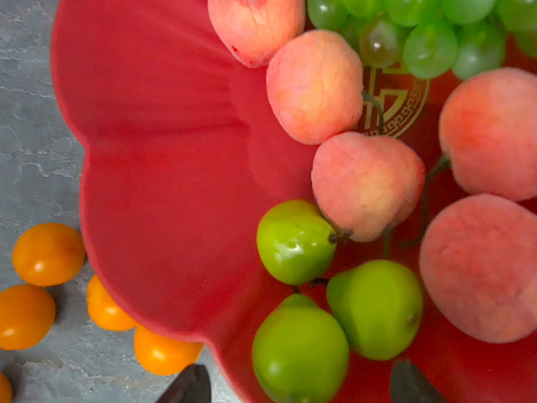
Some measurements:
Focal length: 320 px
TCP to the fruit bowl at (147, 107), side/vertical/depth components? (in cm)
7.1 to the left / 5.5 up / 8.6 forward
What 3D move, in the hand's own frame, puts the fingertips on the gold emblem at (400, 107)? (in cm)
4.4 to the right / 5.6 up / 8.4 forward
